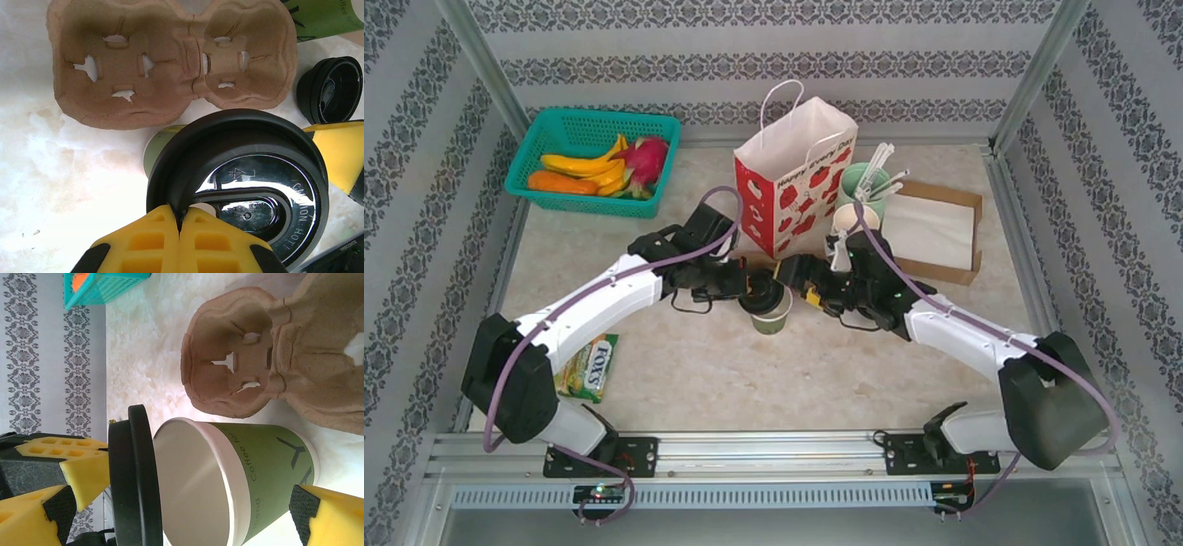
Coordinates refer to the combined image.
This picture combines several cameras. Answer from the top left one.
Operator: What's the 3D distance pixel (205,57) to the brown pulp cup carrier at pixel (171,63) in inches? Round it.
Robot: 2 inches
Operator: What's the 3D distance pixel (306,222) to pixel (265,92) in inches? Round it.
Robot: 6 inches
Operator: What's the 3D distance pixel (325,116) to pixel (242,110) in inches? Round it.
Robot: 10 inches
Operator: What's the 3D distance pixel (110,71) to pixel (27,186) in inches? Round it.
Robot: 5 inches
Operator: I'd like to know how much farther pixel (265,92) is than pixel (110,71) from where the camera is. In inches, please. Round it.
Robot: 1 inch
Operator: depth check: the brown pulp cup carrier at pixel (171,63) beyond pixel (306,222)? Write 1 for yes and 0 for no.
Robot: 1
Operator: Identify whichever of pixel (325,116) and pixel (205,57) lies farther from the camera.
Robot: Pixel (325,116)
